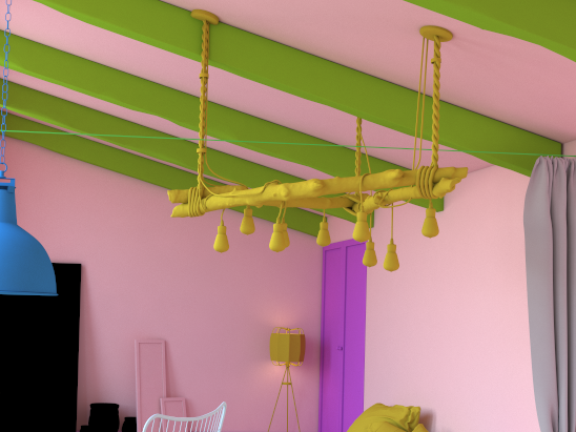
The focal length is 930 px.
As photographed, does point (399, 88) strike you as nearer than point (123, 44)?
Yes

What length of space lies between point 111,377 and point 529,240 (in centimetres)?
649

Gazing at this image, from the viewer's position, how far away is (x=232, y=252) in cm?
1207

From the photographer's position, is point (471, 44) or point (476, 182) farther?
point (476, 182)

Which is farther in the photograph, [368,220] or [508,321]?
[368,220]

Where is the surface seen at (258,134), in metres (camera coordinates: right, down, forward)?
(-0.27, -0.73, 8.46)

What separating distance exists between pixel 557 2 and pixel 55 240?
26.5 feet

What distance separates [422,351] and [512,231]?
1.99m

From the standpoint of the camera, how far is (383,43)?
237 inches

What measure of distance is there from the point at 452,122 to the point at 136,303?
6.05 metres

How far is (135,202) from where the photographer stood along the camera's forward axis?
1180 centimetres

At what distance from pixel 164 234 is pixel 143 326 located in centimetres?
120

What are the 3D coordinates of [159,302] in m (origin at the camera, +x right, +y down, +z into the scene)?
(-1.64, 1.10, 11.76)

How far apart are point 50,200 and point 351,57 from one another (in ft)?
20.3

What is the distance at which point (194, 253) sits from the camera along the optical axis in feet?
39.2

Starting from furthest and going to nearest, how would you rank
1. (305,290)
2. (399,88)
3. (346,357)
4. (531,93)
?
1. (305,290)
2. (346,357)
3. (399,88)
4. (531,93)

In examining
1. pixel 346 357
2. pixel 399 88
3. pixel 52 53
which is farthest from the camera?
pixel 346 357

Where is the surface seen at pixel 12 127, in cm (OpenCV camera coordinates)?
(-341, -110, 1135)

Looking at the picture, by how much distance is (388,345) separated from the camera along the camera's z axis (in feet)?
32.8

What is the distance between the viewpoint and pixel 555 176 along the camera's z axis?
664 cm

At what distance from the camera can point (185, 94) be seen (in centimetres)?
833

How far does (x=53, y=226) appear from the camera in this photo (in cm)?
1150

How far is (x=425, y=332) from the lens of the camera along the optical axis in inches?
358
